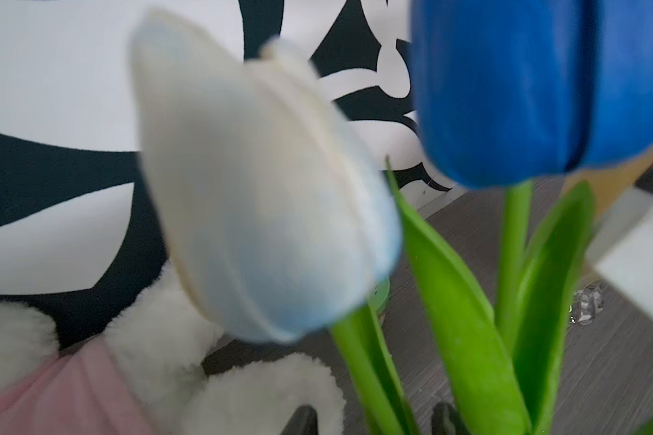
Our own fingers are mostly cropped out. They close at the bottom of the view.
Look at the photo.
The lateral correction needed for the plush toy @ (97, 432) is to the left.
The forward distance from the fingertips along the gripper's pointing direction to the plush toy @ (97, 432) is 5.6 cm.
